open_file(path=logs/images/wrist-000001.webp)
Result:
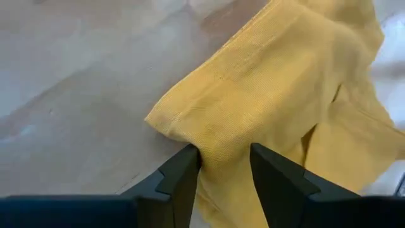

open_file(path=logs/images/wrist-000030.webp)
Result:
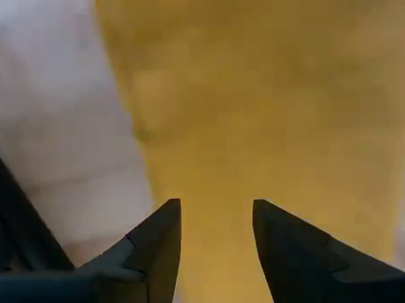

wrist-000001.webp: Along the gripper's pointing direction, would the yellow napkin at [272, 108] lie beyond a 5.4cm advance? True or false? False.
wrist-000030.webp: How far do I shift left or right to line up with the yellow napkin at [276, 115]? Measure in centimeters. right by 3.1
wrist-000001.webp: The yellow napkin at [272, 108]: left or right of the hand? right
